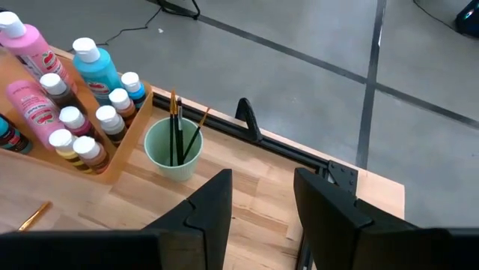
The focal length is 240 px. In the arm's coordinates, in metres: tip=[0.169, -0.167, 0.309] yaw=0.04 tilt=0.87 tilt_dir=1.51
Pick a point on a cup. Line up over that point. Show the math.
Cup: at (155, 151)
Going straight down, the gripper lands at: (226, 242)
Error right in the picture: about -0.119 m
Error up in the picture: about 0.122 m
Picture right, in the arm's axes = (cos(yaw), sin(yaw)) = (cos(0.04), sin(0.04)) = (0.999, 0.040)
Picture up, in the arm's axes = (-sin(yaw), cos(yaw)) = (-0.040, 0.999)
Move = error right * picture right + error up * picture up = -0.119 * (0.999, 0.040) + 0.122 * (-0.040, 0.999) = (-0.124, 0.117) m
New position = tip + move = (0.169, -0.167) + (-0.124, 0.117) = (0.045, -0.050) m
Distance to move = sqrt((-0.124)^2 + 0.117^2) = 0.170 m
Lined up already (within 0.02 m)? 0.170 >= 0.02, so no
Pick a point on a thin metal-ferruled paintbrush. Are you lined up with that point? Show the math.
Thin metal-ferruled paintbrush: at (187, 151)
Going straight down, the gripper lands at: (226, 242)
Error right in the picture: about -0.070 m
Error up in the picture: about 0.125 m
Picture right, in the arm's axes = (cos(yaw), sin(yaw)) = (cos(0.04), sin(0.04)) = (0.999, 0.040)
Picture up, in the arm's axes = (-sin(yaw), cos(yaw)) = (-0.040, 0.999)
Move = error right * picture right + error up * picture up = -0.070 * (0.999, 0.040) + 0.125 * (-0.040, 0.999) = (-0.075, 0.122) m
New position = tip + move = (0.169, -0.167) + (-0.075, 0.122) = (0.094, -0.045) m
Distance to move = sqrt((-0.075)^2 + 0.122^2) = 0.143 m
Lined up (within 0.02 m)? 0.143 >= 0.02, so no
